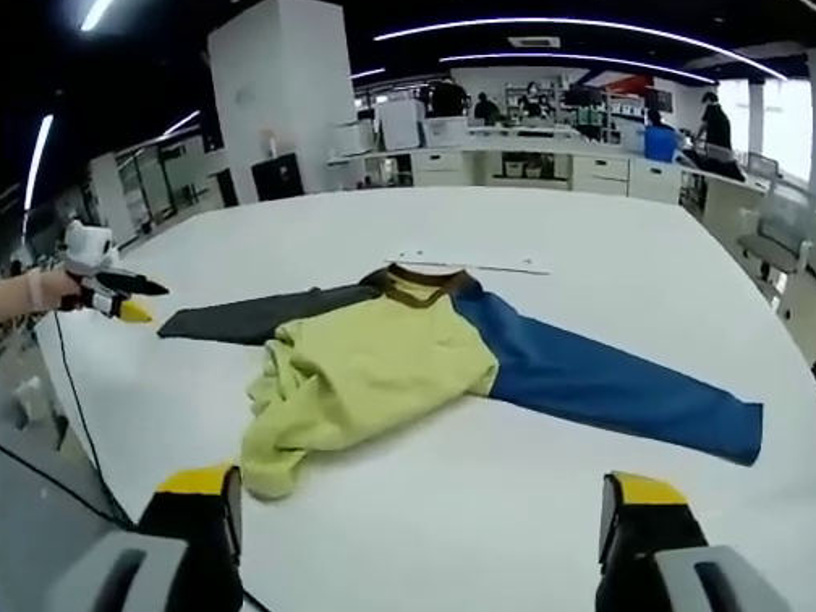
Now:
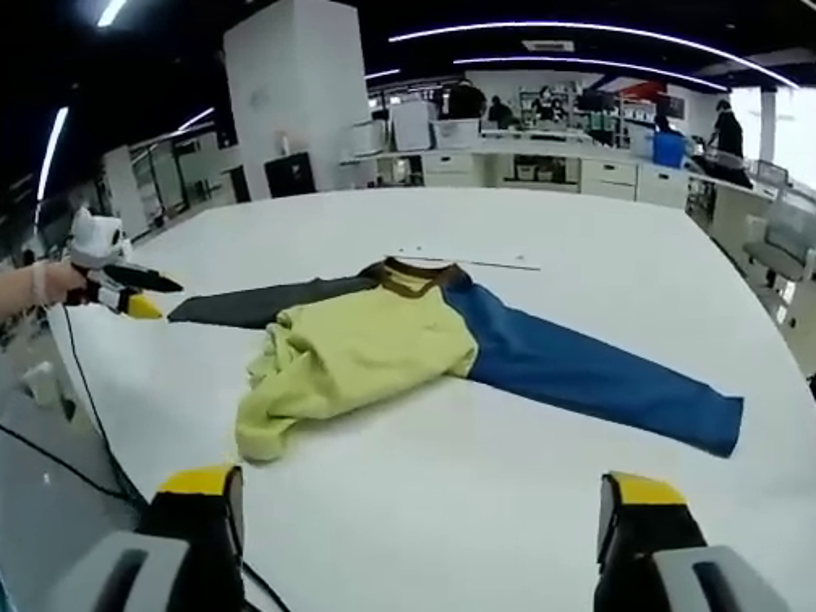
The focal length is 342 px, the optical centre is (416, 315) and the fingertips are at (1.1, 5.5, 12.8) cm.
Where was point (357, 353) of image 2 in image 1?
[366, 373]
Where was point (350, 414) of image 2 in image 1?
[364, 443]
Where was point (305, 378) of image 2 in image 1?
[313, 404]
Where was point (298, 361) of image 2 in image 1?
[305, 387]
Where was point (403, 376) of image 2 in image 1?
[421, 399]
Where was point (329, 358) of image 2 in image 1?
[336, 379]
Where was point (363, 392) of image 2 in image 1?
[377, 418]
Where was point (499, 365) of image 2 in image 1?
[519, 380]
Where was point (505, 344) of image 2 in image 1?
[524, 357]
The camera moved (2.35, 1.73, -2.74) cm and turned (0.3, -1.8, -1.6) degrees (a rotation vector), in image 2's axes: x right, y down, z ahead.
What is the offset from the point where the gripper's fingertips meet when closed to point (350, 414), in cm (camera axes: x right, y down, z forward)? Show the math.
In image 1: (364, 443)
Lens distortion: small
Corrected for the turn = (364, 443) rotated by (-0.3, 1.8, 1.6) degrees = (371, 443)
Parallax in y = 443 - 414 = 29 px
Pixels from centre = 443 - 315 = 128 px
Depth = (focal length * move down - pixels from centre * move ahead) / parallax = (342 * 1.73 - 128 * (-2.74)) / 29 = (591.66 - (-350.72)) / 29 = 942.38 / 29 = 32.5 cm
Right of the camera: about -6.5 cm
Down from the camera: about 9.8 cm
Offset = (right, down, depth) - fingertips = (-6.5, 9.8, 32.5) - (1.1, 5.5, 12.8) = (-7.6, 4.3, 19.7) cm
Is that point where the fingertips would close? no
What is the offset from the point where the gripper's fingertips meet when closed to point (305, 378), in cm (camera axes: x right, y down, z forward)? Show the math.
In image 1: (313, 404)
Lens distortion: too large to triangulate
Depth by eye: about 31.8 cm
Right of the camera: about -10.8 cm
Down from the camera: about 6.1 cm
Offset = (right, down, depth) - fingertips = (-10.8, 6.1, 31.8) - (1.1, 5.5, 12.8) = (-11.9, 0.6, 19.0) cm
Is that point where the fingertips would close? no
